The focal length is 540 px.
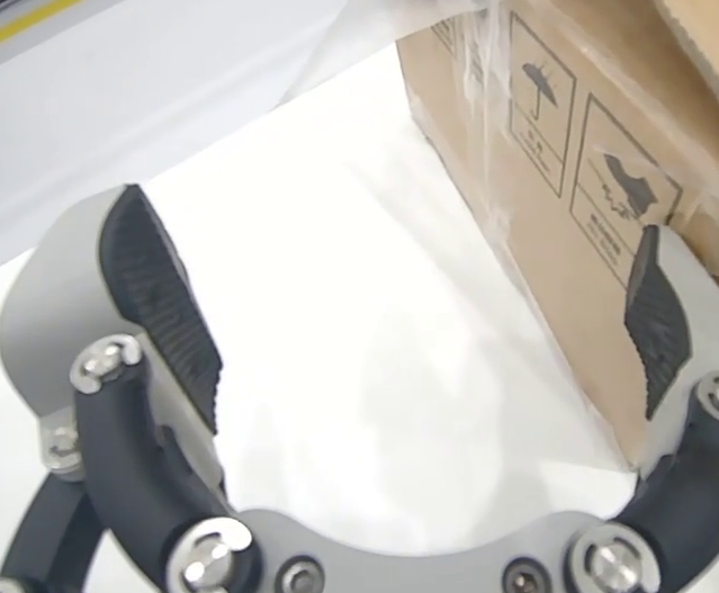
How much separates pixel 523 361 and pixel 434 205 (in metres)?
0.098

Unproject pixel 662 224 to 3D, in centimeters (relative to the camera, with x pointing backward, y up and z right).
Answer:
(-11.4, 1.6, 6.8)

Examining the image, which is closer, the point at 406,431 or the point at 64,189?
the point at 406,431

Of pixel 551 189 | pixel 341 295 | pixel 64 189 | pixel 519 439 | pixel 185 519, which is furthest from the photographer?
pixel 64 189

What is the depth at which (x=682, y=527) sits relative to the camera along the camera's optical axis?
6.7cm

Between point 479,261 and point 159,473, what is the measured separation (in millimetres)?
214

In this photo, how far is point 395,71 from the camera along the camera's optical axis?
34.5 centimetres

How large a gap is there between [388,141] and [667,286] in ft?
0.794

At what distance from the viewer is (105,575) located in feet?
0.810

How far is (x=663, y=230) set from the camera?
109 mm

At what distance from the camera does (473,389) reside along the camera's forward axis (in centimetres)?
24.4

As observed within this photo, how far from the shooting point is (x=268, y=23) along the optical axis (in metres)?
1.501

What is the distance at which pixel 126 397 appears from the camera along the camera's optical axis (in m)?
0.085

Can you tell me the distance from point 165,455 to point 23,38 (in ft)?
7.009

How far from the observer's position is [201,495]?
80mm

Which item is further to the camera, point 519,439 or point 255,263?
point 255,263

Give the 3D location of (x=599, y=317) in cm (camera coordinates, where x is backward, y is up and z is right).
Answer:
(-17.7, -0.8, 8.0)

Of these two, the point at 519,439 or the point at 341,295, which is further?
the point at 341,295

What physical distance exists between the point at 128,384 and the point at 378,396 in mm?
175

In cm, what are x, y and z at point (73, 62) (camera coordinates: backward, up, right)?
(-159.4, 70.4, -87.1)

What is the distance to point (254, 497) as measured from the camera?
0.247 meters

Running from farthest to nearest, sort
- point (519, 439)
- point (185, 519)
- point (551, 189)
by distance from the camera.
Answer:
point (519, 439) > point (551, 189) > point (185, 519)

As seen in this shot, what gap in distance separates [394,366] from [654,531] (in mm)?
191
